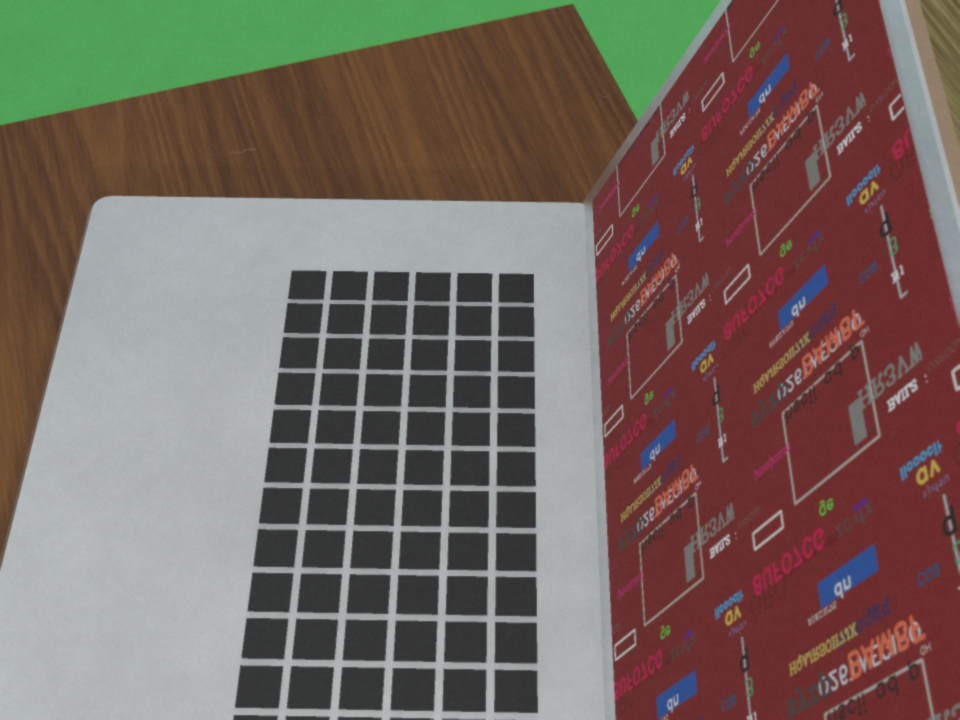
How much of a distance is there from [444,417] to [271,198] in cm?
15.1

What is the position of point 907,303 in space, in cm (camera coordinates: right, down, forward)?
(11.7, -1.6, 35.5)

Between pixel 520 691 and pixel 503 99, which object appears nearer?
pixel 520 691

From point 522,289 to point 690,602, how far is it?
0.652 ft

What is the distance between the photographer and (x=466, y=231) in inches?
23.93

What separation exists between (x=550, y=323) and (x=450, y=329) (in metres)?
0.045

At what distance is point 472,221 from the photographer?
0.611m

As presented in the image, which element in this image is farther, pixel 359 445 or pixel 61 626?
pixel 359 445

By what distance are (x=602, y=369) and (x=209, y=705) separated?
0.208m

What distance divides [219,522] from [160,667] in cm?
6.3

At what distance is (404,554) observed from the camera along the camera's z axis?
51.0 centimetres

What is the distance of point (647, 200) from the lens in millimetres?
545

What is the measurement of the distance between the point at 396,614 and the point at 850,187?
0.232 meters

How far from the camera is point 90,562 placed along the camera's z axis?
1.668ft

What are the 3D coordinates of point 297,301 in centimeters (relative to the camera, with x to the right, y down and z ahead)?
(-8.2, -2.6, 58.4)

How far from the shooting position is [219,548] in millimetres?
512

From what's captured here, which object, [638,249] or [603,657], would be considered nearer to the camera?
[603,657]

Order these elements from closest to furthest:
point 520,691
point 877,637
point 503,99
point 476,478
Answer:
point 877,637 < point 520,691 < point 476,478 < point 503,99

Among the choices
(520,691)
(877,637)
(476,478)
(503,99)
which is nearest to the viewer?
(877,637)

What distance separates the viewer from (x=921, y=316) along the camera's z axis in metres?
0.348

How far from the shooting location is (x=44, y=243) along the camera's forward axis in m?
0.619

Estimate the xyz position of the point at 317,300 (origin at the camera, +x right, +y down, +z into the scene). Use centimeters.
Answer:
(-7.3, -2.7, 58.4)

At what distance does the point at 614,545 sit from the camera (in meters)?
0.498
